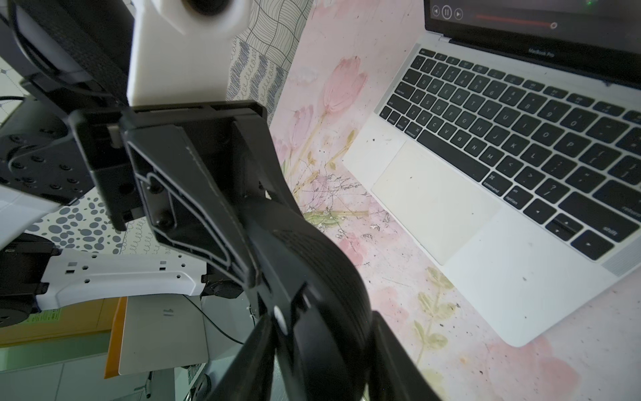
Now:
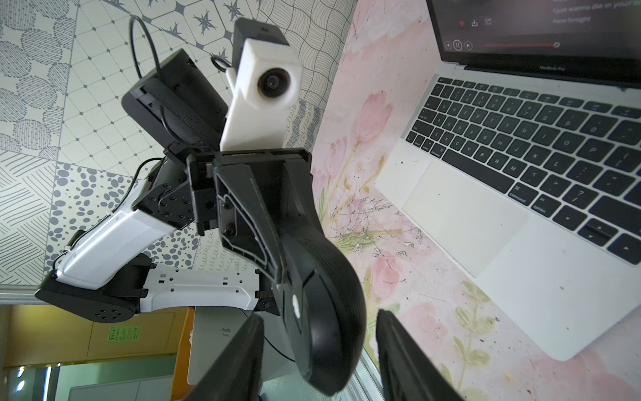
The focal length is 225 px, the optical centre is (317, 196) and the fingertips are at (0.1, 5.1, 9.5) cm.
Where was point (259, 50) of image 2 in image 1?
out of view
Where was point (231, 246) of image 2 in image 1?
[171, 242]
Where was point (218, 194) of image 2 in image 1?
[137, 172]
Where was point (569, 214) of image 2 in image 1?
[539, 208]
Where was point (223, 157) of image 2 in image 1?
[136, 115]
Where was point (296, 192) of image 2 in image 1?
[259, 163]
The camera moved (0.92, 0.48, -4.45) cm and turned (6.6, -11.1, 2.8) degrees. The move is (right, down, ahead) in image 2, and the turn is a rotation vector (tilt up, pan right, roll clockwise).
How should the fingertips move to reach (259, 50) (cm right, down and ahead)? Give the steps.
Same point in image 1: out of view, so can't triangulate
Estimated depth ≈ 12.5 cm
Right of the camera ≈ -3.2 cm
Down from the camera ≈ -7.5 cm
From the fingertips = (right, down, depth) - fingertips = (-3.2, -7.5, 12.5) - (0.1, 5.1, 9.5) = (-3.3, -12.6, 3.0) cm
Between the fingers? no
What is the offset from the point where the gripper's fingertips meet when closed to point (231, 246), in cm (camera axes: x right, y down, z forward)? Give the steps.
Same point in image 1: (171, 242)
Lens distortion: small
Corrected for the turn = (171, 242) rotated by (-6.6, 11.1, -2.8) degrees = (226, 270)
Disparity in y = 270 - 246 = 24 px
Pixels from centre = 270 - 196 = 74 px
Depth = (focal length × move down - pixels from centre × move ahead) / disparity = (225 × 0.48 - 74 × (-4.45)) / 24 = (108 - (-329.3)) / 24 = 437.3 / 24 = 18.2 cm
Right of the camera ≈ -7.0 cm
Down from the camera ≈ 3.8 cm
From the fingertips = (right, down, depth) - fingertips = (-7.0, 3.8, 18.2) - (0.1, 5.1, 9.5) = (-7.1, -1.3, 8.7) cm
Between the fingers? no
